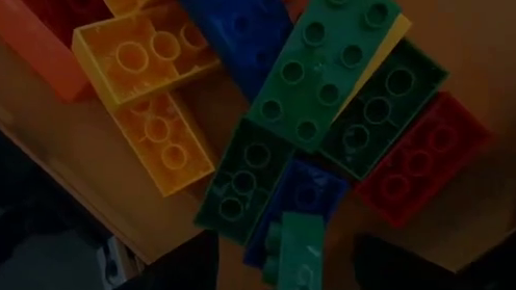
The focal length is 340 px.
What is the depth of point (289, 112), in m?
0.135
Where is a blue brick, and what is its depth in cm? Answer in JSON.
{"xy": [244, 23], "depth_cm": 13.6}
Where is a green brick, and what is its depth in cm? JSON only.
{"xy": [406, 80], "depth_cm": 16.0}
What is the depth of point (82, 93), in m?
0.158
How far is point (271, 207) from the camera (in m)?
0.175
